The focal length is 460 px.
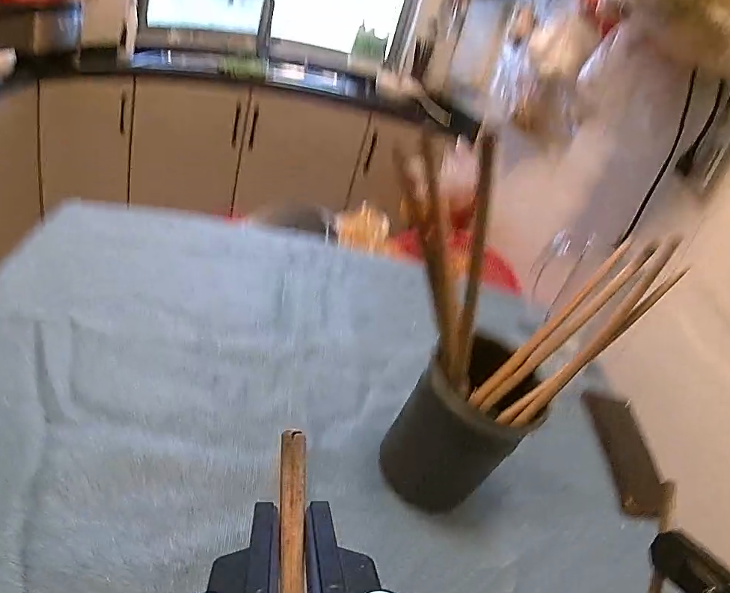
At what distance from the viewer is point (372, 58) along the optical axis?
1776 mm

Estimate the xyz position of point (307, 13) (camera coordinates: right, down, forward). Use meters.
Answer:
(-0.181, -1.245, 1.714)

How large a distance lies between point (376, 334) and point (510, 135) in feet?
3.240

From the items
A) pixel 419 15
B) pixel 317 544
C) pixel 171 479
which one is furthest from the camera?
pixel 419 15

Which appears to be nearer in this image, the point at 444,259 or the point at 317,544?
the point at 317,544

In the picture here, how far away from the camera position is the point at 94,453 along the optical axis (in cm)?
23.6

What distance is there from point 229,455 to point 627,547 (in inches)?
13.84

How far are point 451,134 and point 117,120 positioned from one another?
1.053m

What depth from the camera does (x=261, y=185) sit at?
4.782ft

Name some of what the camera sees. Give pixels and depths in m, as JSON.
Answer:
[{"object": "worktop", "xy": [134, 408], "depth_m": 0.275}]

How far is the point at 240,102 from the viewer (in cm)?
130.0

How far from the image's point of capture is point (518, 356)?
0.931ft

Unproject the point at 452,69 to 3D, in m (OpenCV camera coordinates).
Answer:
(0.369, -0.895, 1.624)

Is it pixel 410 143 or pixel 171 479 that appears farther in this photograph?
pixel 410 143

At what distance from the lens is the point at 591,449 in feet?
1.348

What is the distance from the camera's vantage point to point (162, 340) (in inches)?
13.33

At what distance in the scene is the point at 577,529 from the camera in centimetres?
31.7

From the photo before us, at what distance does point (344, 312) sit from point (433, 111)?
1188mm
